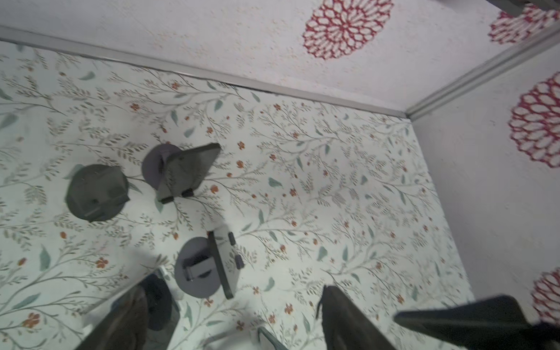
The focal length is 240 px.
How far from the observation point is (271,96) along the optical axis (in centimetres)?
57.5

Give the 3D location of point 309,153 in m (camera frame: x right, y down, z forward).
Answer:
(0.061, -0.048, 0.579)

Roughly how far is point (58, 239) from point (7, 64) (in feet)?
0.916

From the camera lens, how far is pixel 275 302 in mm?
428

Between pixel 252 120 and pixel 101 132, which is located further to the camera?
pixel 252 120

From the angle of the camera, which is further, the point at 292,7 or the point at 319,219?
the point at 319,219

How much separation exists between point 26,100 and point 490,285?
1081mm

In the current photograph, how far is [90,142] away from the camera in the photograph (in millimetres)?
339

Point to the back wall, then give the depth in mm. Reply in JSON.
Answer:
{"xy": [248, 24], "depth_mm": 455}

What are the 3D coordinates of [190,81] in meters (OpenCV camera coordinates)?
(-0.187, -0.182, 0.470)

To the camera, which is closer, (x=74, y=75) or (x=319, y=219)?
(x=74, y=75)

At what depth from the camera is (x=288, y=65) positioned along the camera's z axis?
583 mm

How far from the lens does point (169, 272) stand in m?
0.352

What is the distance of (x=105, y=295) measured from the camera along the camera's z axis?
29.9cm

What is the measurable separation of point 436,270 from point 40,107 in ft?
2.892

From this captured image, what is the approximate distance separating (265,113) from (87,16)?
0.374 m

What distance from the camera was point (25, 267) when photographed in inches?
10.24

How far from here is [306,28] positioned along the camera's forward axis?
1.636 ft
